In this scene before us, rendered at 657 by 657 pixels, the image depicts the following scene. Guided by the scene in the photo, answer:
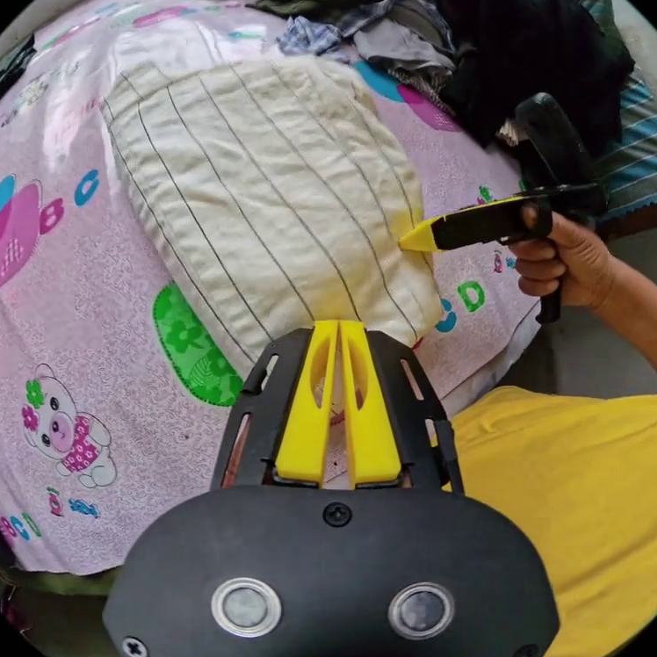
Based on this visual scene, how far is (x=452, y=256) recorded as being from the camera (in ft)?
0.904

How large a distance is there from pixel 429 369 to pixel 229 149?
272 mm

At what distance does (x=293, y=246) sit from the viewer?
0.479ft

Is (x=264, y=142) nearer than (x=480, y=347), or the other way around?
(x=264, y=142)

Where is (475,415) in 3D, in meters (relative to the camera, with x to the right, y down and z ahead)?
(0.158, 0.093, 0.229)

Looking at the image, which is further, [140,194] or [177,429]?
[177,429]

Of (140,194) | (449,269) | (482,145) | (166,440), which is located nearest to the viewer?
(140,194)

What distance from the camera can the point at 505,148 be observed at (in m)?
0.364

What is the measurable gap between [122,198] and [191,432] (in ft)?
0.690

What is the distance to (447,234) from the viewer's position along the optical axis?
0.153 metres

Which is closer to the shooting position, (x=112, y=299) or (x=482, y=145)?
(x=112, y=299)

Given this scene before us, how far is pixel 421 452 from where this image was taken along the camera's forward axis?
0.065m

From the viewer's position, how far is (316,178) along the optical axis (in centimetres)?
15.1

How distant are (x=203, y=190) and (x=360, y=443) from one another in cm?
17.1

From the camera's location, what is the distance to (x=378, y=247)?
166 millimetres

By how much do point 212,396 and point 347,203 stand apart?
0.174 metres

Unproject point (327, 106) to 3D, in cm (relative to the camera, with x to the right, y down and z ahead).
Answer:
(-0.1, -17.4, 14.8)

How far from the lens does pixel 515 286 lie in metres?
0.321

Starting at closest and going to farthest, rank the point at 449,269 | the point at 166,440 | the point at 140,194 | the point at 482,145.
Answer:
1. the point at 140,194
2. the point at 166,440
3. the point at 449,269
4. the point at 482,145

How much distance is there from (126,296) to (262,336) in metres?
0.124

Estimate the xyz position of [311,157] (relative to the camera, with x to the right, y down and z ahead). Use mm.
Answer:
(-12, -121, 150)

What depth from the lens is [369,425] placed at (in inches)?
2.92
